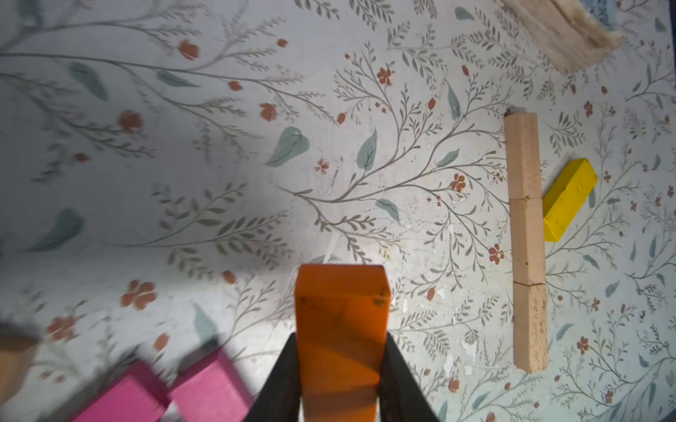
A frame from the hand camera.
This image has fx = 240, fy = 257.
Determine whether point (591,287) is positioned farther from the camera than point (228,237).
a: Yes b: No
a
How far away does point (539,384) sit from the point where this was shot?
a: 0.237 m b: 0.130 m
a
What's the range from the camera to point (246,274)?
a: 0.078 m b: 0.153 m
b
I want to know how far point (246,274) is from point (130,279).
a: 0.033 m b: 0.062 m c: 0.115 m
b
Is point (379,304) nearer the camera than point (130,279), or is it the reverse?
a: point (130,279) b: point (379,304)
b
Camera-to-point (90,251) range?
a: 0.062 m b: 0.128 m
b
